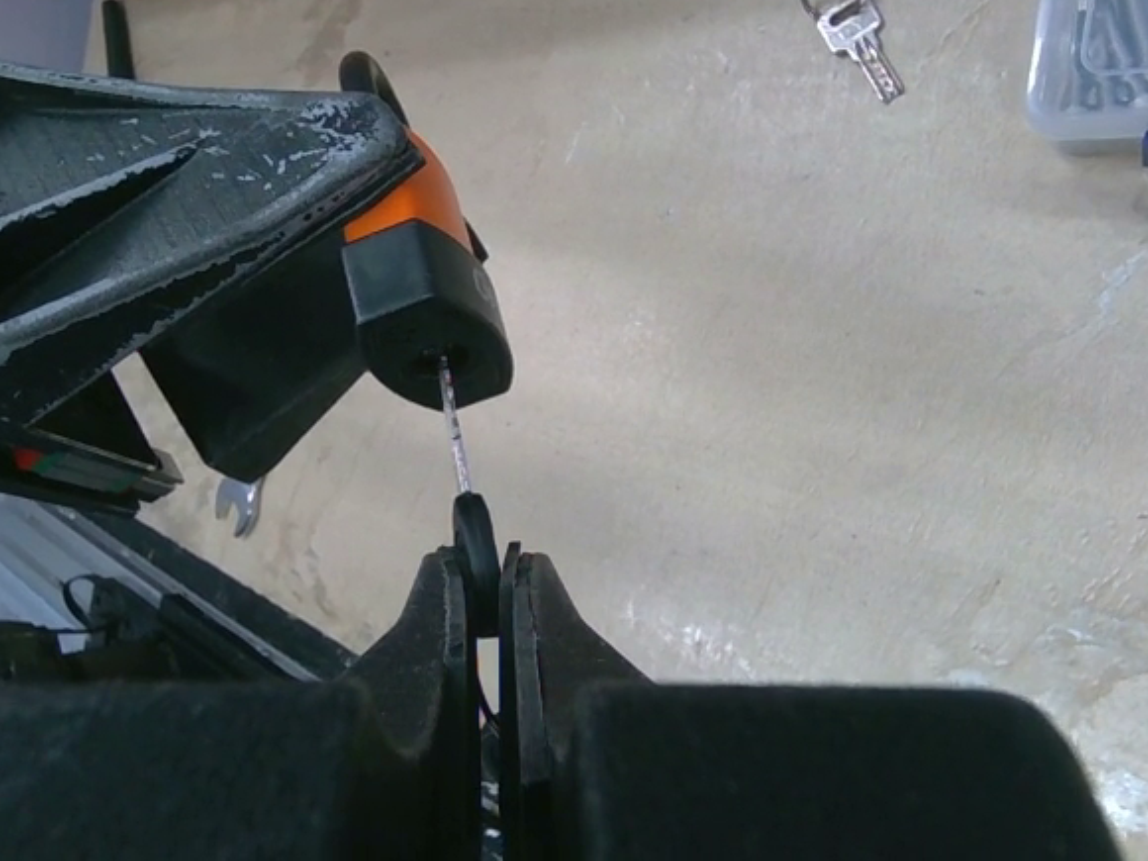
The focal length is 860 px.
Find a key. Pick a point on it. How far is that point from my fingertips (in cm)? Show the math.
Where the fingertips would meet: pixel (495, 550), depth: about 14.8 cm
Key: pixel (850, 24), depth: about 29.4 cm
Ahead = object depth - fingertip depth = 29.4 - 14.8 = 14.6 cm
Right of the fingertips: about 12.0 cm
Down from the fingertips: about -15.5 cm
Distance = sqrt(ahead^2 + right^2 + down^2) = sqrt(14.6^2 + 12.0^2 + (-15.5)^2) = 24.4 cm
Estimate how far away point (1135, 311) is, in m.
0.245
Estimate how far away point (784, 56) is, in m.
0.311
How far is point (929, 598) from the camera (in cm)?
27.7
